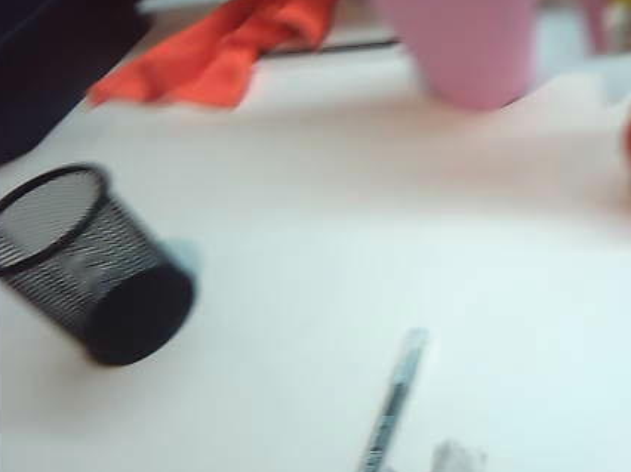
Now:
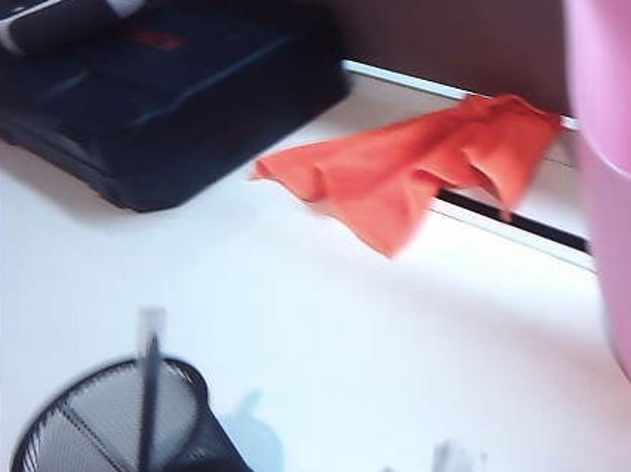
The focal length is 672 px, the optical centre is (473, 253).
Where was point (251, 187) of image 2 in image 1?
[94, 113]
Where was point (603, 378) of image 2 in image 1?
[424, 110]
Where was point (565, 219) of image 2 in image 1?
[367, 36]
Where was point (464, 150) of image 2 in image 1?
[266, 13]
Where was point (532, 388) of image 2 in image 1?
[374, 137]
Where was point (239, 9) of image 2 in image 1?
out of view
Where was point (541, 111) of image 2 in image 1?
out of view
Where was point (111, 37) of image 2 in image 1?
out of view
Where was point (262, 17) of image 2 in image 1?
out of view
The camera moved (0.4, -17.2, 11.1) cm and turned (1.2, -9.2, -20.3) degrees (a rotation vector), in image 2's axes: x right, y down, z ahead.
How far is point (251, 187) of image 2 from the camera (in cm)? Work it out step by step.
Match in image 1: (94, 113)
Lens distortion: small
Without the rotation = (94, 113) rotated by (-1.2, 9.2, 20.3) degrees = (288, 40)
Shift in y = 40 - 187 = -147 px
Pixels from centre = 40 - 253 = -213 px
Depth = (focal length * move down - pixels from centre * move ahead) / shift = (672 * (-17.2) - (-213) * 11.1) / (-147) = (-11558.4 - (-2364.3)) / (-147) = -9194.1 / (-147) = 62.5 cm
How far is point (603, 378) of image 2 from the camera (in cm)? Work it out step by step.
Match in image 1: (424, 110)
Lens distortion: small
Without the rotation = (424, 110) rotated by (-1.2, 9.2, 20.3) degrees = (580, 134)
Shift in y = 134 - 378 = -244 px
Pixels from centre = 134 - 253 = -119 px
Depth = (focal length * move down - pixels from centre * move ahead) / shift = (672 * (-17.2) - (-119) * 11.1) / (-244) = (-11558.4 - (-1320.9)) / (-244) = -10237.5 / (-244) = 42.0 cm
